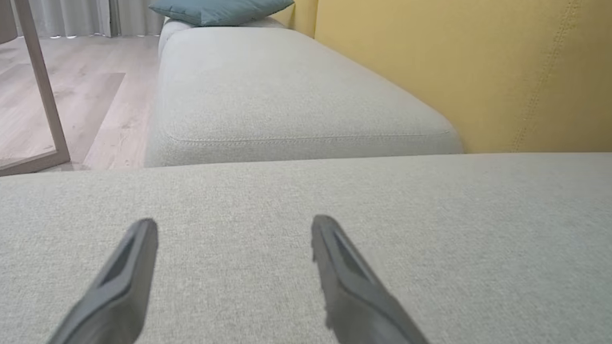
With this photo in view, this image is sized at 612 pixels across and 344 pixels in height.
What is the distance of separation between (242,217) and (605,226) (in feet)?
1.067

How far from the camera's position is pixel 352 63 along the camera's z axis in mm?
1075

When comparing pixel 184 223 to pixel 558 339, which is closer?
pixel 558 339

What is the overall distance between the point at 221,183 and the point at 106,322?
0.349m

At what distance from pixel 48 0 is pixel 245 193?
370.2 centimetres

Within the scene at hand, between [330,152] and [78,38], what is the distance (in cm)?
336.5

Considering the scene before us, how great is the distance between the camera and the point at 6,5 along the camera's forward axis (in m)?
0.827

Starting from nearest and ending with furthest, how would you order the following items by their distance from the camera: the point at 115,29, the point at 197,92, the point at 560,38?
the point at 560,38 < the point at 197,92 < the point at 115,29

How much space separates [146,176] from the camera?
0.419 meters

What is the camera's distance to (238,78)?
0.813 meters

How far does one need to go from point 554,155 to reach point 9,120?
5.836ft

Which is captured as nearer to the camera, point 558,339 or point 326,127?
point 558,339

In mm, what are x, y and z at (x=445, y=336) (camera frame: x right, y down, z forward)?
(86, 103, 256)

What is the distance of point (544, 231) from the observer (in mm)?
370

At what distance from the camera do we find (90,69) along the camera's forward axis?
2.245 metres

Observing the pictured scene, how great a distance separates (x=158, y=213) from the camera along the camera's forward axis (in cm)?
34.2

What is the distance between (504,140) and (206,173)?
1.796ft

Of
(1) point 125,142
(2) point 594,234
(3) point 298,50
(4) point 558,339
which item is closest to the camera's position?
(4) point 558,339

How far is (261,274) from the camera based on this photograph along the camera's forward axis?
28.2 cm

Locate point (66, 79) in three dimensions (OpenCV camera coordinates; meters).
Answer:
(-1.333, -0.530, 2.018)

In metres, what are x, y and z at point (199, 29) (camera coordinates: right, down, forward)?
(-0.400, -0.541, 1.457)

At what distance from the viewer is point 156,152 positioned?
63.2 cm

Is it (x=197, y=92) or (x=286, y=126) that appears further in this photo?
(x=197, y=92)
